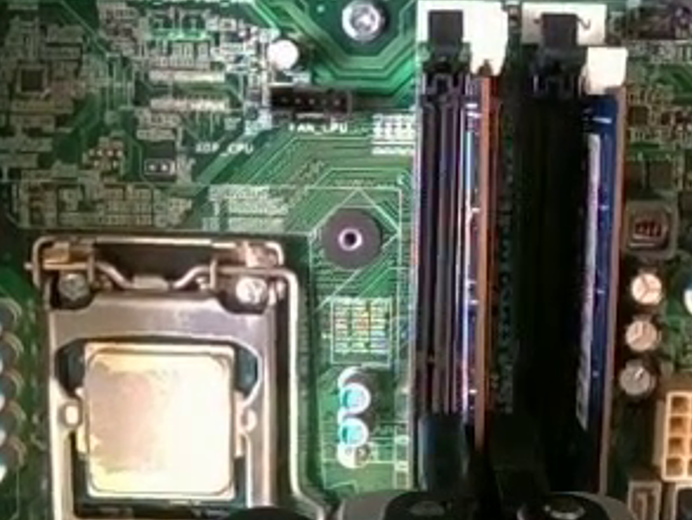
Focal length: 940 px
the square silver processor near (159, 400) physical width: 3.0 centimetres
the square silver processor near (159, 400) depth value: 18.8 centimetres
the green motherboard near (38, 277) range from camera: 18.6 centimetres
